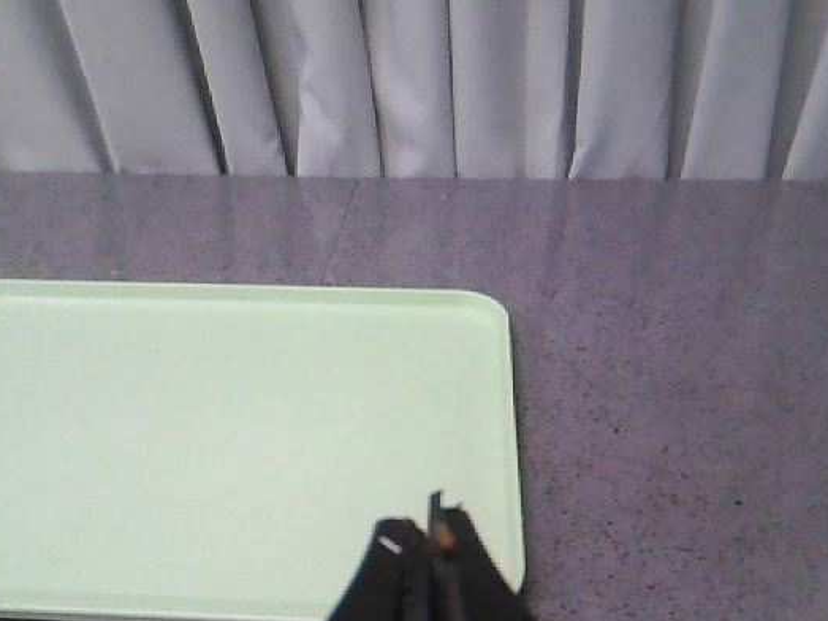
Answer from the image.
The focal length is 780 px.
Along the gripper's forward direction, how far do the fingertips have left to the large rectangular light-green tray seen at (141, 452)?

10.2 inches

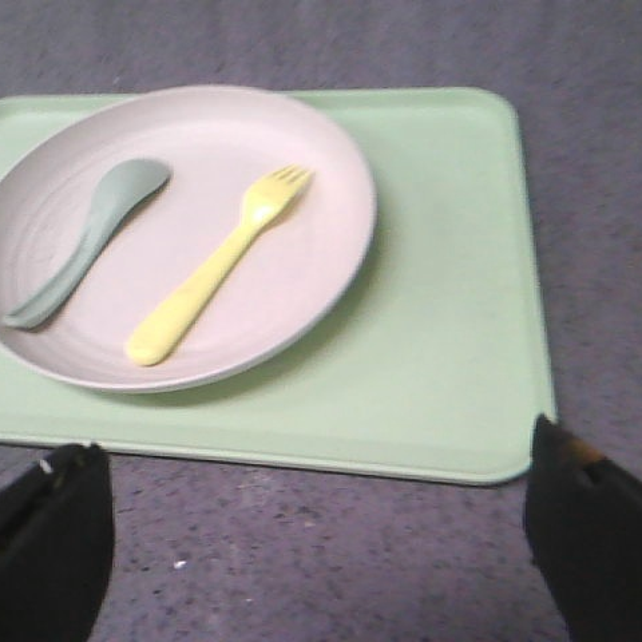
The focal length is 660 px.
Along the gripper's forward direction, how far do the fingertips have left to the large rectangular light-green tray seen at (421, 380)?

7.1 inches

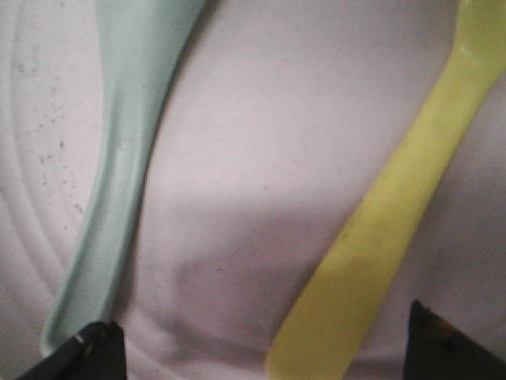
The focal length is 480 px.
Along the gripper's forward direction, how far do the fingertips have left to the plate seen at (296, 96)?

1.4 inches

